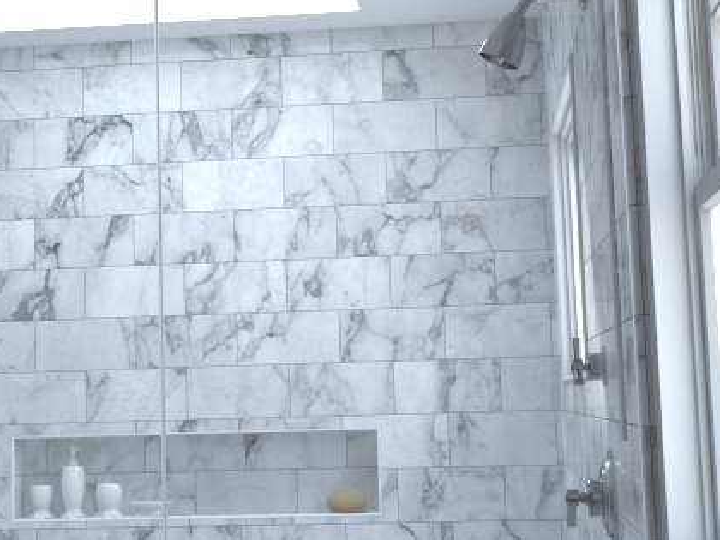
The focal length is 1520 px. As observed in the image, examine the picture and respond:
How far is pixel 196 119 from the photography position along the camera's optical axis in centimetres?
725

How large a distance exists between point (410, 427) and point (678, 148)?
14.9 ft

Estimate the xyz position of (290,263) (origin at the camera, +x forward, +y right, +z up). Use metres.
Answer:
(6.91, -0.32, 0.03)

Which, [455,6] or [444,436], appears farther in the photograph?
[455,6]

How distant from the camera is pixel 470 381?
6.76 meters

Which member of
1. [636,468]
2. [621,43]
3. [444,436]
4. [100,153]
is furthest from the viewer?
[100,153]

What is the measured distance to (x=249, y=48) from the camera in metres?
7.47

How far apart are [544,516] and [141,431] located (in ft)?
5.73

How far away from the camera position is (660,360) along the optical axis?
6.98 ft

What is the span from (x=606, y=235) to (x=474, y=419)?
1.35 meters

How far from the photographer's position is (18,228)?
22.7ft

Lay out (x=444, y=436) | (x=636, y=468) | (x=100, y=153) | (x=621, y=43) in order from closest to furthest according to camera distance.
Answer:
(x=621, y=43)
(x=636, y=468)
(x=444, y=436)
(x=100, y=153)

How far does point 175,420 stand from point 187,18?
81.4 inches

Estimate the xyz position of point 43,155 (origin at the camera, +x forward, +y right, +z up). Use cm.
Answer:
(711, -150, 54)

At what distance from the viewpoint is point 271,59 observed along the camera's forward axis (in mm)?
7454

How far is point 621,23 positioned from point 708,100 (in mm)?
209

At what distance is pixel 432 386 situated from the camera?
671 centimetres

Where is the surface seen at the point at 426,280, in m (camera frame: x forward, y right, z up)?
(6.97, 0.30, -0.05)

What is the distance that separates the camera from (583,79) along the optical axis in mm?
6260

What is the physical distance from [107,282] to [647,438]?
4.81 m

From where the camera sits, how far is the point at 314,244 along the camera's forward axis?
6.97m

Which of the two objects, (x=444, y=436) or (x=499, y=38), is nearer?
(x=499, y=38)

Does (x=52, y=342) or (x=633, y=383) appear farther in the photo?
(x=52, y=342)
